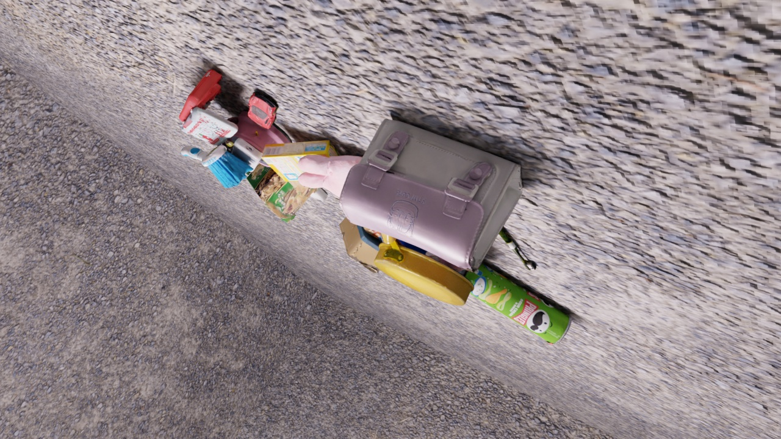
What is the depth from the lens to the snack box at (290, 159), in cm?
102.9
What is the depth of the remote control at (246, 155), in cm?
108.7
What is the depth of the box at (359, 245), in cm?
121.3
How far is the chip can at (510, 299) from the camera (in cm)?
113.5
